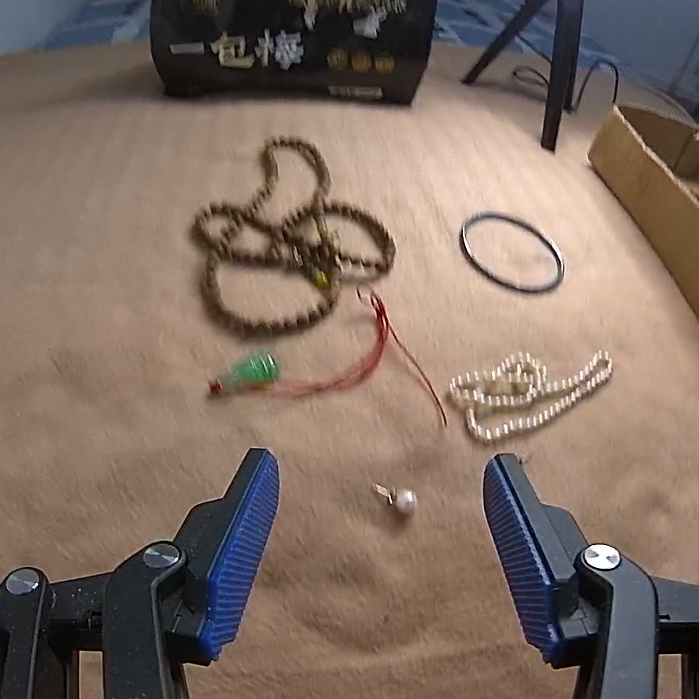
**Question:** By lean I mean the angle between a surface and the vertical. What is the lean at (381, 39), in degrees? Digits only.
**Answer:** 17

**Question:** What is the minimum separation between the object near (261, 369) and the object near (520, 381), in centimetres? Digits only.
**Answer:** 8.1

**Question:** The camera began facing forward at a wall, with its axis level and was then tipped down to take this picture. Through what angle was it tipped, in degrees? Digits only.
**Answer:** 55

